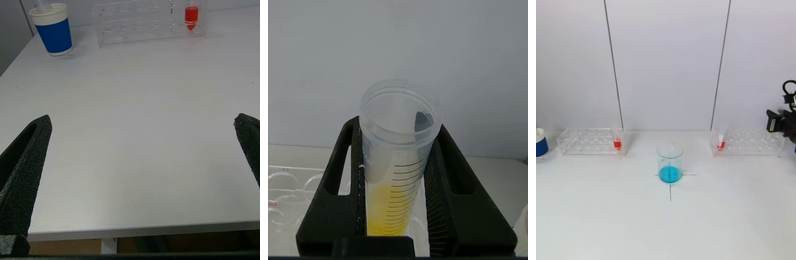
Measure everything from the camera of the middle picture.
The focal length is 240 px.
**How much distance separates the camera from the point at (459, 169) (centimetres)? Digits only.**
9.7

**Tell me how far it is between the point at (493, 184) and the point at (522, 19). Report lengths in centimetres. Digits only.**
20.7

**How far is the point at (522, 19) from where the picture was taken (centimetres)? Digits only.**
24.7

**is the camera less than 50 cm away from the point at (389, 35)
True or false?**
True.

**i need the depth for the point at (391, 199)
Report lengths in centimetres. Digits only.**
12.0

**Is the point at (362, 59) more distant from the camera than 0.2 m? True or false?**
True.

